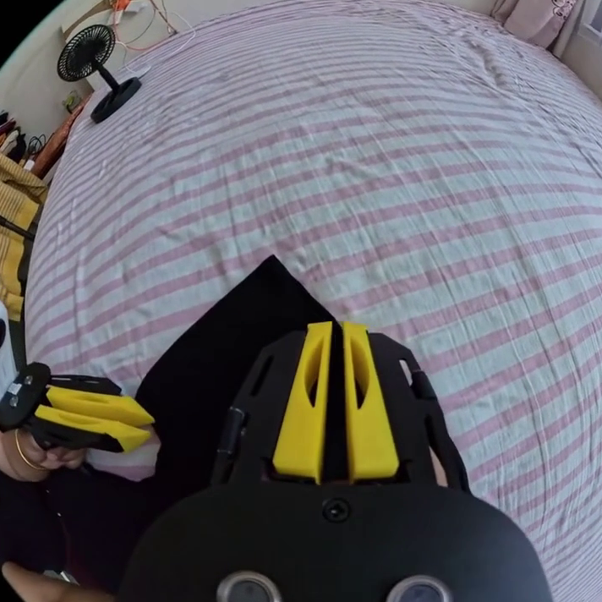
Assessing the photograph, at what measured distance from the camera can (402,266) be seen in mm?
216

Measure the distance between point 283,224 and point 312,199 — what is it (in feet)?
0.14

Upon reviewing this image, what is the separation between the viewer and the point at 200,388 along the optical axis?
0.21 metres

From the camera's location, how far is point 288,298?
22.5cm

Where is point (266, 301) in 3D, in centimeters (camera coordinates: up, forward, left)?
(0.0, 22.7, 3.3)

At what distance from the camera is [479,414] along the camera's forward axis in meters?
0.16

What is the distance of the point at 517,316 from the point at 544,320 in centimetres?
4.1

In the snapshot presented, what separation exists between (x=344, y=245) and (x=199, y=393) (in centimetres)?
20.3

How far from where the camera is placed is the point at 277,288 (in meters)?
0.23

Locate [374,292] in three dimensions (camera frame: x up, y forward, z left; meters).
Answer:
(0.008, 0.215, -0.069)

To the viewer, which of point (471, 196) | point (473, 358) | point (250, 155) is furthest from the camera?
point (250, 155)

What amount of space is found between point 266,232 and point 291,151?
12.1cm

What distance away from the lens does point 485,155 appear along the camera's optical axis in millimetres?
228

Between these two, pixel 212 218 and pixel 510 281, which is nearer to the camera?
pixel 510 281

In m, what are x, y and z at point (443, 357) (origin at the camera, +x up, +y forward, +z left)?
(-0.050, 0.187, -0.130)

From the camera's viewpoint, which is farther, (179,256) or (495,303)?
(179,256)

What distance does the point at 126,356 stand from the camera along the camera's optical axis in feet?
0.80

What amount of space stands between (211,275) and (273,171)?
14.3 cm

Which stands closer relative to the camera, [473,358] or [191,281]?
[473,358]

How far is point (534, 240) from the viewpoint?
191mm

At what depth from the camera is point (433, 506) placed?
0.04 metres

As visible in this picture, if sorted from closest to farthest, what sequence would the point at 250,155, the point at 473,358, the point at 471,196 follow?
the point at 473,358, the point at 471,196, the point at 250,155

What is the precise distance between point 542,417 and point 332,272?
27.3cm
